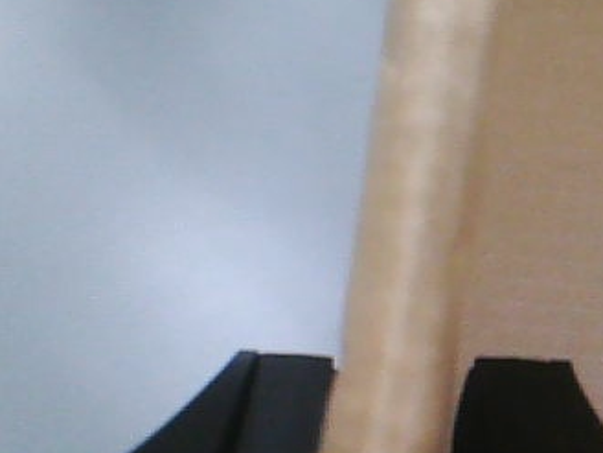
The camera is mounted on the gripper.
Input: Is distance camera to point 543,225 smaller than 510 millimetres? True or false?
Output: True
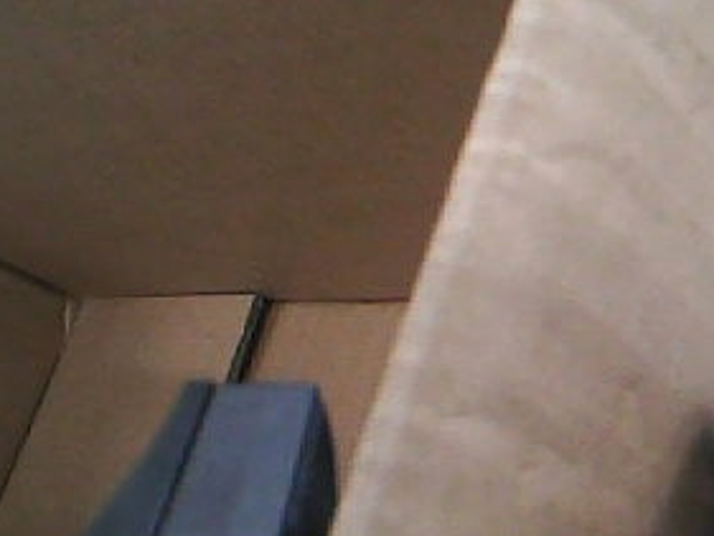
Input: Is distance camera to point 293,138 smaller than 640 millimetres? True or false?
Output: True
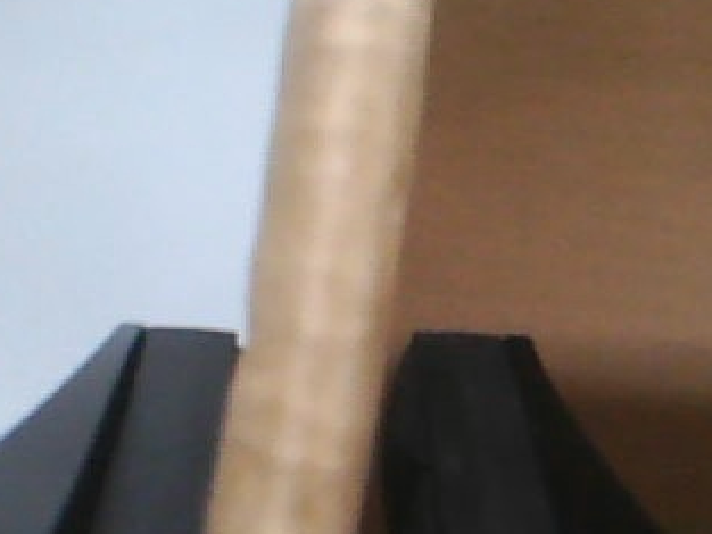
Input: Is distance camera to point 164,396 smaller than 42 millimetres? True or false?
Output: False
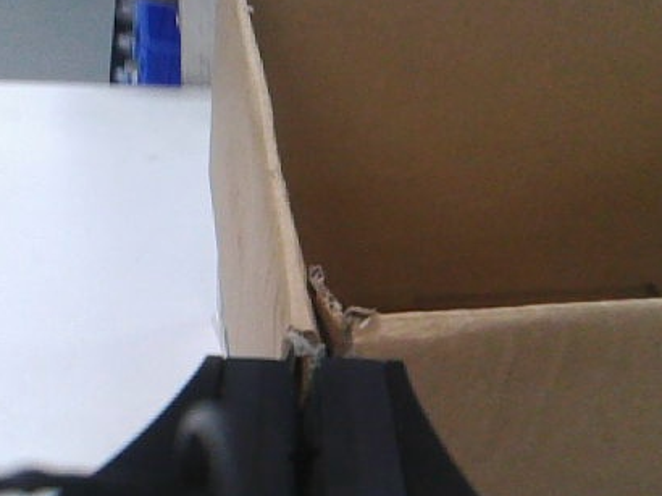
Input: Is distance camera to point 519,47 smaller than 1100 millimetres? True or false?
Output: True
